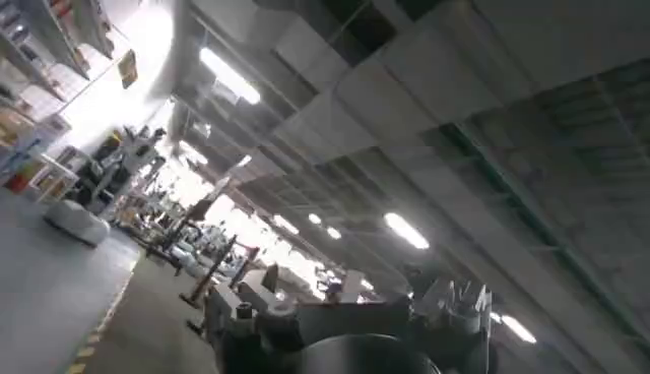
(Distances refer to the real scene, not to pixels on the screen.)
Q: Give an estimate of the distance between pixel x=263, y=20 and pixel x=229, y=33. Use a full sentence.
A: From pixel x=263, y=20 to pixel x=229, y=33 it is 1.07 m.
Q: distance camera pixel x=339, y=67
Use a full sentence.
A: In camera coordinates, pixel x=339, y=67 has a depth of 4.39 m.
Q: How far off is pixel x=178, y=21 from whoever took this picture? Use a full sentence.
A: Measured from the camera, pixel x=178, y=21 is 5.60 m away.
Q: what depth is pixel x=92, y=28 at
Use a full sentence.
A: From where the picture was taken, pixel x=92, y=28 is about 2.90 m away.
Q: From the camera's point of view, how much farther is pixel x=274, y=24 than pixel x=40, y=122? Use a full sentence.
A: The distance from the camera to pixel x=274, y=24 minus the distance to pixel x=40, y=122 comes out to 1.17 m.
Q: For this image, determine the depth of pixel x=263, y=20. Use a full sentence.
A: Pixel x=263, y=20 lies at roughly 4.63 m from the camera.
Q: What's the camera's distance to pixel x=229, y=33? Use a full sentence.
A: Pixel x=229, y=33 is at a depth of 5.41 m.
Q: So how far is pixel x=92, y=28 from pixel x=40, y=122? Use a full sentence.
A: The real-world distance between pixel x=92, y=28 and pixel x=40, y=122 is approximately 1.23 m.
